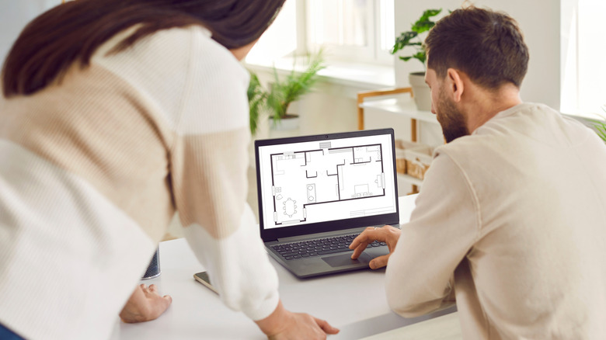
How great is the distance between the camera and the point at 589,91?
2.85m

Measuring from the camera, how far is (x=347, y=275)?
1.47 metres

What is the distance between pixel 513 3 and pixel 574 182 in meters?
2.21

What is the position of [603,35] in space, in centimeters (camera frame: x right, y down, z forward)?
(130, -59, 277)

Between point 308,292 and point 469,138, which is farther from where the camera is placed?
point 308,292

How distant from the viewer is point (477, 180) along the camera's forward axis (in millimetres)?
1079

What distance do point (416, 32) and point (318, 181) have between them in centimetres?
187

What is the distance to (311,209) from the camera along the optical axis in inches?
66.1

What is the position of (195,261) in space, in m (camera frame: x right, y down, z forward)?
(-0.27, 0.23, 1.59)

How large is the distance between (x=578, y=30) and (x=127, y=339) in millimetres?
2448

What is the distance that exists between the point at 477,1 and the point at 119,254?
2.97 metres

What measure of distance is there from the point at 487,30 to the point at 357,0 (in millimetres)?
4019

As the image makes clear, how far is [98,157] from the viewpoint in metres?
0.74

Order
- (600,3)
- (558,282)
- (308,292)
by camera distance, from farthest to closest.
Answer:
(600,3), (308,292), (558,282)

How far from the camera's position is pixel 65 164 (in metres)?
0.72

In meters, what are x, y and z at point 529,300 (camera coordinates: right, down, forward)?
(0.39, 0.22, 1.10)

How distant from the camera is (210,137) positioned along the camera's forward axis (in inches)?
31.0

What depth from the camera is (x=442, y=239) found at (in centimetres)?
112

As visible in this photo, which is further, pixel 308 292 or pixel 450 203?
pixel 308 292

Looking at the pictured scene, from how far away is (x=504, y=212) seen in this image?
1081mm

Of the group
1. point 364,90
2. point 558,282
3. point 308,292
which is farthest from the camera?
point 364,90

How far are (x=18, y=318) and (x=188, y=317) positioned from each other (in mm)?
587
